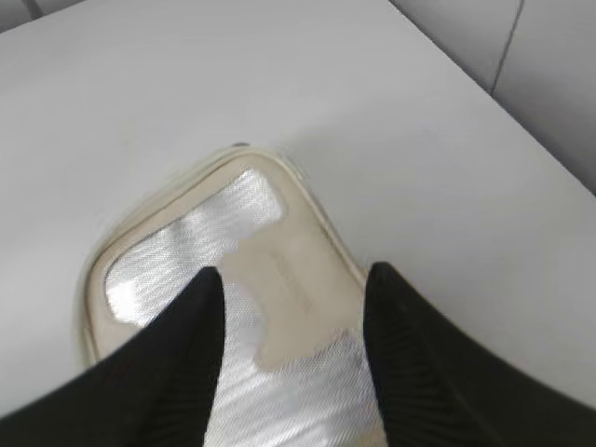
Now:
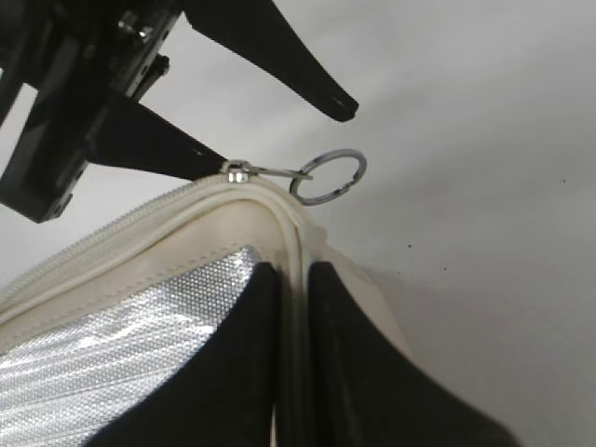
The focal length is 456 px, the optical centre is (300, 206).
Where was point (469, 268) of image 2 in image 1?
[338, 210]
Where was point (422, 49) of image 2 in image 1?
[294, 111]
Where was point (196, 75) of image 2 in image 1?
[152, 135]
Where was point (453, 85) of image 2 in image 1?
[313, 127]
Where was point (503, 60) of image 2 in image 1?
[336, 114]
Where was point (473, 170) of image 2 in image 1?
[331, 165]
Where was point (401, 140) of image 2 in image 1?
[291, 156]
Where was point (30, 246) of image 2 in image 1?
[27, 261]
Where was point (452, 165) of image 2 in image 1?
[320, 164]
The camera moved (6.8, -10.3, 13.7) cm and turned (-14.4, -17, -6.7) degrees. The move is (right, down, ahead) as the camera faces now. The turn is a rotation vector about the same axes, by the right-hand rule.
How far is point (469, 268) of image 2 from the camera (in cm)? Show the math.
In image 1: (338, 210)
Lens distortion: small
Corrected for the turn = (338, 210) rotated by (14.4, 17, 6.7) degrees = (492, 102)
Parallax in y = 102 - 268 = -166 px
Pixels from centre = 102 - 206 = -104 px
Depth = (focal length · move down - pixels from centre · move ahead) / parallax = (456 · (-10.3) - (-104) · 13.7) / (-166) = (-4696.8 - (-1424.8)) / (-166) = -3272 / (-166) = 19.7 cm
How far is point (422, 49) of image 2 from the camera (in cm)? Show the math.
In image 1: (294, 111)
Lens distortion: small
Corrected for the turn = (294, 111) rotated by (14.4, 17, 6.7) degrees = (460, -18)
Parallax in y = -18 - 49 = -67 px
Pixels from centre = -18 - 206 = -224 px
Depth = (focal length · move down - pixels from centre · move ahead) / parallax = (456 · (-10.3) - (-224) · 13.7) / (-67) = (-4696.8 - (-3068.8)) / (-67) = -1628 / (-67) = 24.3 cm
